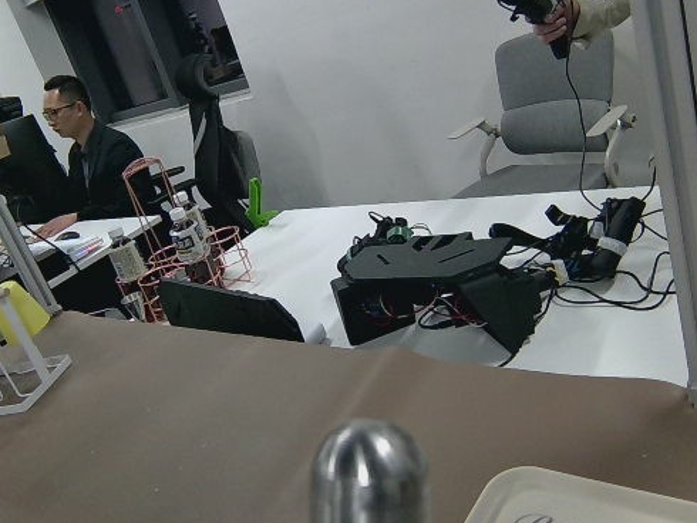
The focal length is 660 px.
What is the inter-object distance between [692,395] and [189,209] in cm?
106.0

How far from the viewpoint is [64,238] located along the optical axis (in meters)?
2.287

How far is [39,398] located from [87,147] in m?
2.051

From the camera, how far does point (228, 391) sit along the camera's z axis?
84.3cm

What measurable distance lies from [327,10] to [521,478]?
9.029ft

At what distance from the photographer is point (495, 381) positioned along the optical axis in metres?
0.698

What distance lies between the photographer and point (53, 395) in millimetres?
991

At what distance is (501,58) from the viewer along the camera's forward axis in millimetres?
2550

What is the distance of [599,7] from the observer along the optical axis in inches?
52.64

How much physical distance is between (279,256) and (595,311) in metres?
0.779

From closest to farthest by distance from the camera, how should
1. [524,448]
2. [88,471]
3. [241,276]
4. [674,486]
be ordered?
[674,486], [524,448], [88,471], [241,276]

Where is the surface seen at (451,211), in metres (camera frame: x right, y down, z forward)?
(0.224, -0.111, 1.447)

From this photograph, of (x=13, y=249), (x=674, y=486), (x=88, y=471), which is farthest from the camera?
(x=13, y=249)

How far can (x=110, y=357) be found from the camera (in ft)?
3.443

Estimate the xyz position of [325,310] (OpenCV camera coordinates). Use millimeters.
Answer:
(-44, 90, 1210)

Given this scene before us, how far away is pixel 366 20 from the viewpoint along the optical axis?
2889 millimetres

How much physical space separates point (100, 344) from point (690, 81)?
96.3 centimetres

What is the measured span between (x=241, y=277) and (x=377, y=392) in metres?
0.798

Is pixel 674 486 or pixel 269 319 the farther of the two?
pixel 269 319

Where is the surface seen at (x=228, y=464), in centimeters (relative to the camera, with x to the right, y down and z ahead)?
(-12.9, 21.7, 71.0)

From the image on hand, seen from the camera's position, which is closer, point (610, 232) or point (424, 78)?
point (610, 232)

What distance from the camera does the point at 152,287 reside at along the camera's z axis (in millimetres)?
1297

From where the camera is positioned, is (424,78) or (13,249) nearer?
(13,249)
